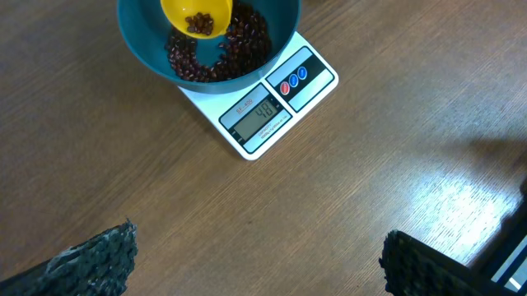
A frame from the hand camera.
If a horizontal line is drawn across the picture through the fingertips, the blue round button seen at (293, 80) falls above it.
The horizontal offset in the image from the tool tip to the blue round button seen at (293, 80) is 3.5 cm to the right.
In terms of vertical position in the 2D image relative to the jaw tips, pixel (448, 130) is further up.
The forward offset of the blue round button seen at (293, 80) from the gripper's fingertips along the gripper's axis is 25.3 cm.
